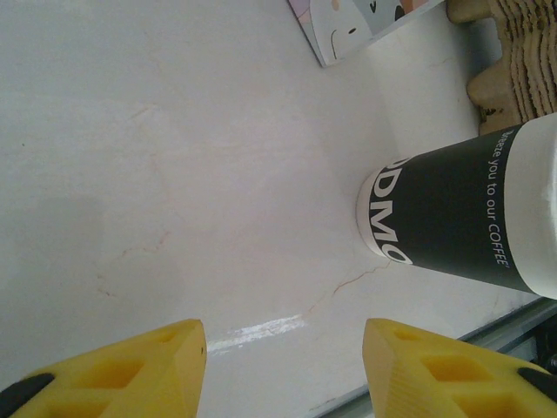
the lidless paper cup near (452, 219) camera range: 15.5 cm
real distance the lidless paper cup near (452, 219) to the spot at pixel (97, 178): 15.6 cm
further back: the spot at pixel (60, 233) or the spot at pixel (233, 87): the spot at pixel (233, 87)
